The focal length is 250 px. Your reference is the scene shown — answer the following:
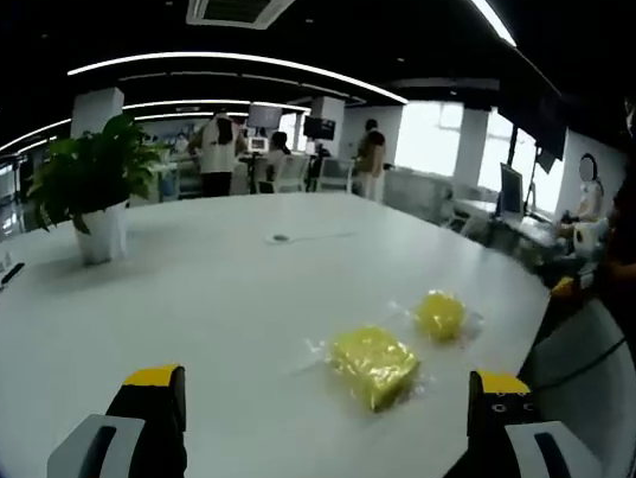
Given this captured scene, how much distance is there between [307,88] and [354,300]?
651.9cm

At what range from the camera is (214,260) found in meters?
0.50

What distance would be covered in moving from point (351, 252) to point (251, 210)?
0.44m

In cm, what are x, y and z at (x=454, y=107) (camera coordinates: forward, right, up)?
(421.8, 283.2, 284.9)

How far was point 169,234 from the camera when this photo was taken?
0.61 meters

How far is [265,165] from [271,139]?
0.35 m

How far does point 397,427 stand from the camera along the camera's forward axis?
0.633ft

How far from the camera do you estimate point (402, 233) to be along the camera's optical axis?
0.82 m

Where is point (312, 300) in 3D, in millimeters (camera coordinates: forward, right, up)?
(407, -10, -102)

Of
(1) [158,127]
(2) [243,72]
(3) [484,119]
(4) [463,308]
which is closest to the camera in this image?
(4) [463,308]

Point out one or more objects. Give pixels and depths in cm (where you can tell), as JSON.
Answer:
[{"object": "potted plant", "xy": [96, 187]}, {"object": "white table", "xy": [232, 300], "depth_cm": 38.1}, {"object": "squarish block", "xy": [374, 365], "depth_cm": 23.1}, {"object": "rounder block", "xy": [441, 314], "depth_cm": 33.7}]

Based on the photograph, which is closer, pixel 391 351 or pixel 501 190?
pixel 391 351

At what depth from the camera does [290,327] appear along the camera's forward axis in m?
0.34

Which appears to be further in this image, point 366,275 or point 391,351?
point 366,275

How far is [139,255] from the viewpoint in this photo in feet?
1.56

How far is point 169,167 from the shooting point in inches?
104.79

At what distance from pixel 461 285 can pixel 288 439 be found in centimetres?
48.9

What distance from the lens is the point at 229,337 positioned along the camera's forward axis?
0.988ft
